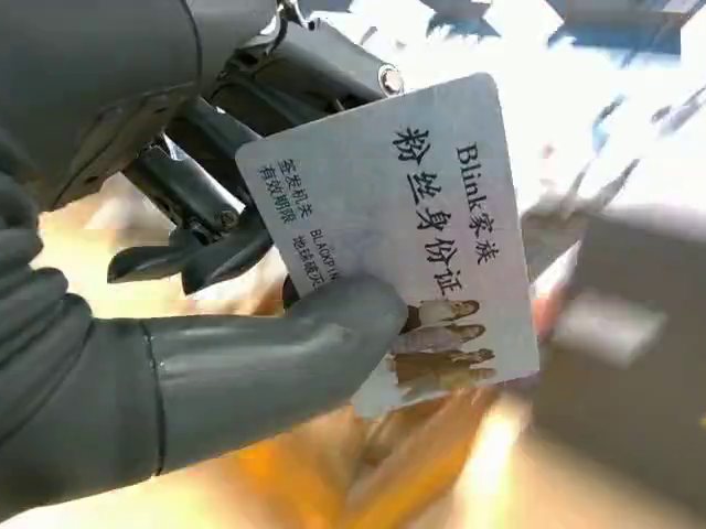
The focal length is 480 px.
<question>I want to know how far the surface at [455, 483] is from the camera. Give it in centimeters. No need to be exact. Use a full sentence.</question>
<answer>The surface at [455, 483] is at a depth of 38 centimetres.</answer>
<question>Let me know the depth of the surface at [341, 479]. Give it in centimeters. No need to be exact. Use a full sentence.</question>
<answer>Looking through the camera, the surface at [341, 479] is about 28 centimetres away.</answer>
<question>How far away from the viewer does the surface at [548, 344] sit? Give it in centimeters. No need to be exact. Use a full sentence.</question>
<answer>The surface at [548, 344] is at a depth of 43 centimetres.</answer>
